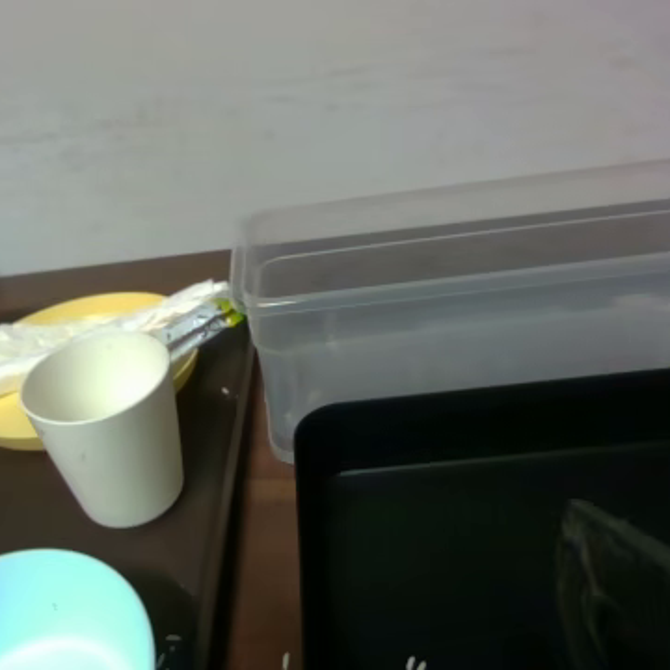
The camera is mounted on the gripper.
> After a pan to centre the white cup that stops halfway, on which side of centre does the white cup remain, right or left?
left
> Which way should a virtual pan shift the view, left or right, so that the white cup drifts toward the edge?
right
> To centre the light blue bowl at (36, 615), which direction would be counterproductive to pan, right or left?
right
